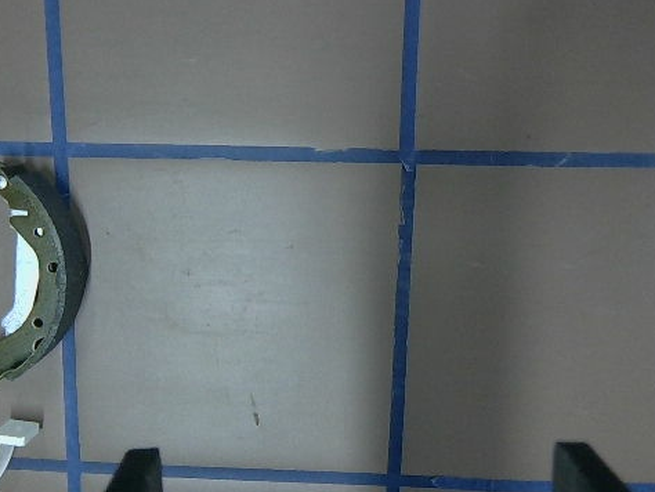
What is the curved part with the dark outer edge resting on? The surface marked with blue tape
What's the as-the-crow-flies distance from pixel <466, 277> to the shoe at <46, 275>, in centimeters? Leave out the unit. 29.0
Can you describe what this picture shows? A flat grey-brown surface is divided into a grid by blue tape, with a curved metal part with holes and a dark outer lining at the left edge, a bit of a white object below it, and two dark gripper tips at the bottom.
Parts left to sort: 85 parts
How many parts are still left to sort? 85 parts
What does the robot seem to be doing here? Possibly handling or sorting mechanical parts
